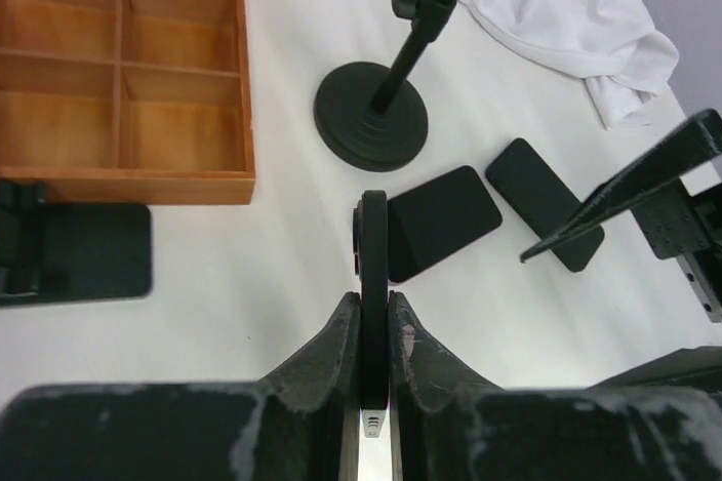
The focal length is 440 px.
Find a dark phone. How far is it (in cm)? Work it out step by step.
Location: (445, 214)
Endpoints: (413, 189), (450, 255)
Size in pixels = √((450 - 413)² + (255 - 189)²) = 76 px
Real size ≈ 6.9 cm
Distance from the camera = focal length · real size / size in pixels = 440 · 6.9 / 76 = 39.9 cm
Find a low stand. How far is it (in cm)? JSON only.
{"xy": [372, 127], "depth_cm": 40.3}
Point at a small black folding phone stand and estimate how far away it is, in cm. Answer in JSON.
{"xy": [31, 251], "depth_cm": 28.0}
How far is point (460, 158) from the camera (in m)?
0.450
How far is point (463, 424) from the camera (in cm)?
3.2
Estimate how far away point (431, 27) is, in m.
0.304
